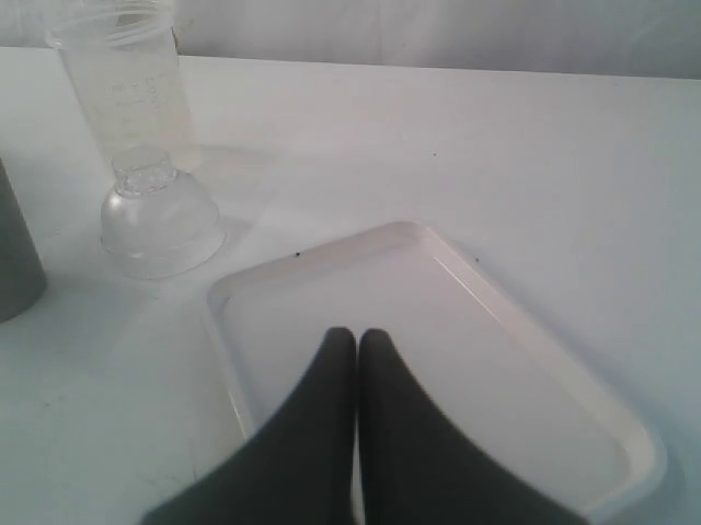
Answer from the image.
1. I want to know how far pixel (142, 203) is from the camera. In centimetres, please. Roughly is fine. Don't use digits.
thirty-eight centimetres
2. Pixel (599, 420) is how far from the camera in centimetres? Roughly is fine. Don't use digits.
twenty-eight centimetres
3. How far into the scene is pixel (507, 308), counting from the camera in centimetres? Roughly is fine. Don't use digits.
thirty-four centimetres
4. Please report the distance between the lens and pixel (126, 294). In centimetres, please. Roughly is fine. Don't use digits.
thirty-nine centimetres
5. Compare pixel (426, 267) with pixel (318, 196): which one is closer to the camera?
pixel (426, 267)
